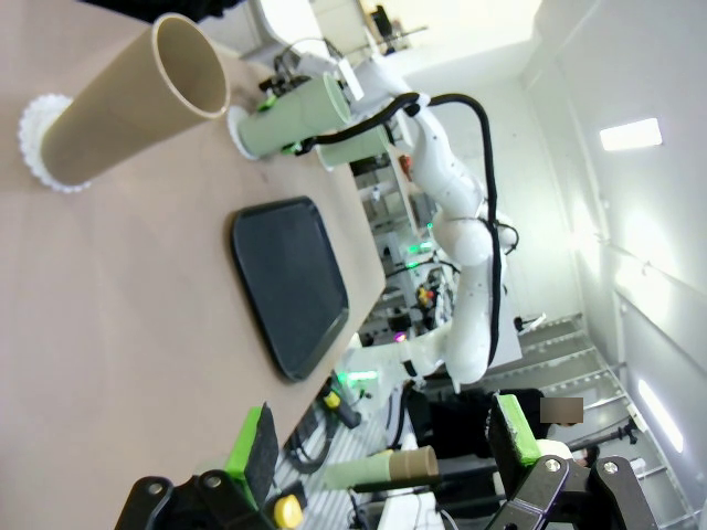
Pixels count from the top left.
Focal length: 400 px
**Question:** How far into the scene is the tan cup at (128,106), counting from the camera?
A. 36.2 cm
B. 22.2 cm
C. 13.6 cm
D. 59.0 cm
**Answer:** B

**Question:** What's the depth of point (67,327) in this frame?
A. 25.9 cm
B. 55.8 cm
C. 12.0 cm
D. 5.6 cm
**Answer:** A

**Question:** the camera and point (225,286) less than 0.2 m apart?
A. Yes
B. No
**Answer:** B

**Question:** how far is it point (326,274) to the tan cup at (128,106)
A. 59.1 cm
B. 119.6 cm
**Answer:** A

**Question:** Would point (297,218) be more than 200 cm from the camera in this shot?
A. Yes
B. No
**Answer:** B

